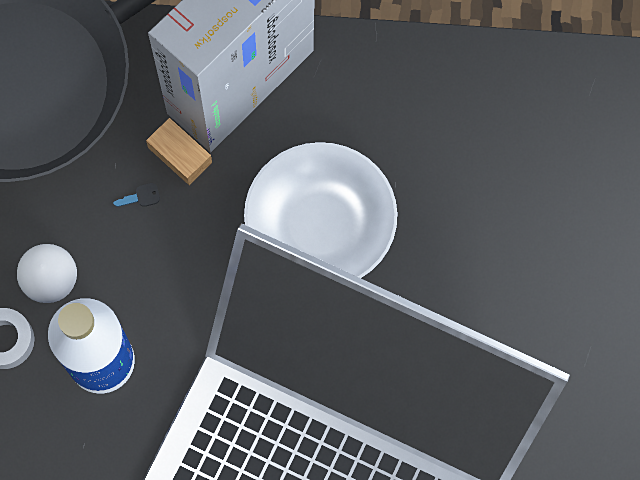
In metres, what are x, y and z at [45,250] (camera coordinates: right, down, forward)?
(-0.265, 0.010, 1.427)

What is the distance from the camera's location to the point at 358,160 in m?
1.481

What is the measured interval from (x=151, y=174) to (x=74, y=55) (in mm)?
154

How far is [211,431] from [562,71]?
52.2 centimetres

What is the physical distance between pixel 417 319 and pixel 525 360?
0.099 metres

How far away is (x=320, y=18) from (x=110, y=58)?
22.4 cm

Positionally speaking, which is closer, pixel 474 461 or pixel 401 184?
pixel 474 461

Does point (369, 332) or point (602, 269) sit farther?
point (602, 269)

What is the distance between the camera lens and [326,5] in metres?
2.474

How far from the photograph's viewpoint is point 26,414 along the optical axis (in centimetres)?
143.5

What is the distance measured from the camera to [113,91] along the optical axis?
1507 mm

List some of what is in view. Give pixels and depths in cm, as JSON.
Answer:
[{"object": "bottle", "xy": [91, 345], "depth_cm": 130.6}, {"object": "block", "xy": [179, 151], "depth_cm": 148.9}]

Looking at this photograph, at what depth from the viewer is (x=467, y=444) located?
1375mm

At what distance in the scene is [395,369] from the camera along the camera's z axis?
1343mm

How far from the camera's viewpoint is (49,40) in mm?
1541

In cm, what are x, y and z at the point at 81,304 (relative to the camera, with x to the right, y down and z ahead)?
(-20.7, 5.6, 128.5)

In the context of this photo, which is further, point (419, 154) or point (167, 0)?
point (167, 0)

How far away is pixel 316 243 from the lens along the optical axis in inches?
58.40
